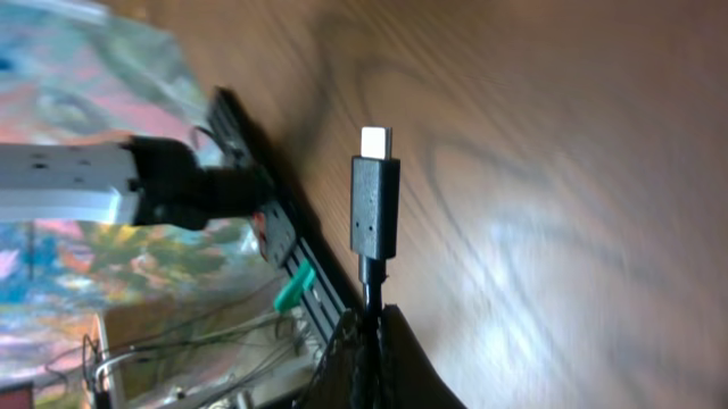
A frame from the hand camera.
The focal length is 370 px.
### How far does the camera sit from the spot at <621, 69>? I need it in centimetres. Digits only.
20.7

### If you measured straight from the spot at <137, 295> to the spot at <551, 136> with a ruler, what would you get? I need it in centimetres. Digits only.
138.6

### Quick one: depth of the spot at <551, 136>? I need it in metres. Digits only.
0.234

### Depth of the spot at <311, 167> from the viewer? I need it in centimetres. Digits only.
41.5

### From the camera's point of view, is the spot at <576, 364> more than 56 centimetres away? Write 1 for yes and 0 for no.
0

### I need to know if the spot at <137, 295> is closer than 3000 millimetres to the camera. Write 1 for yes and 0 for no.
1

